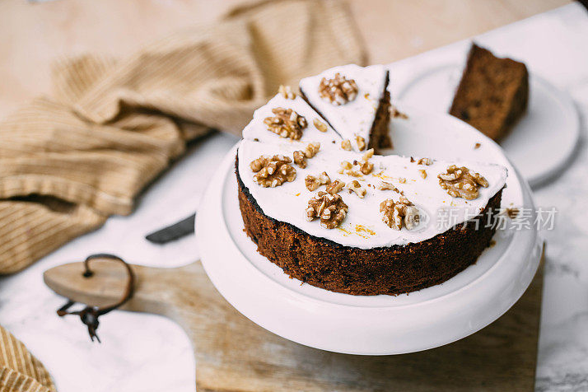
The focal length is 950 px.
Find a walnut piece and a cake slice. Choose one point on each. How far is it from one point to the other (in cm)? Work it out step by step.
Walnut piece: at (461, 182), depth: about 69.1 cm
Cake slice: at (491, 93), depth: about 96.1 cm
Difference across the image: about 13.3 cm
Depth difference = 96.1 - 69.1 = 27.0 cm
Total distance = sqrt(difference across the image^2 + depth difference^2) = sqrt(13.3^2 + 27.0^2) = 30.1 cm
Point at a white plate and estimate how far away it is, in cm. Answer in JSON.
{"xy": [378, 310], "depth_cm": 69.2}
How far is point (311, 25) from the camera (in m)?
1.090
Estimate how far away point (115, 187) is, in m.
0.960
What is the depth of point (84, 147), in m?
0.962
